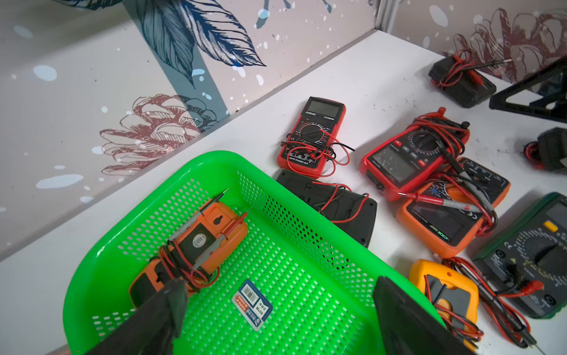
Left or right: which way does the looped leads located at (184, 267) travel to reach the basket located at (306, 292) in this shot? right
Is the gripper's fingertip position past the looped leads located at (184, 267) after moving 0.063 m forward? nope
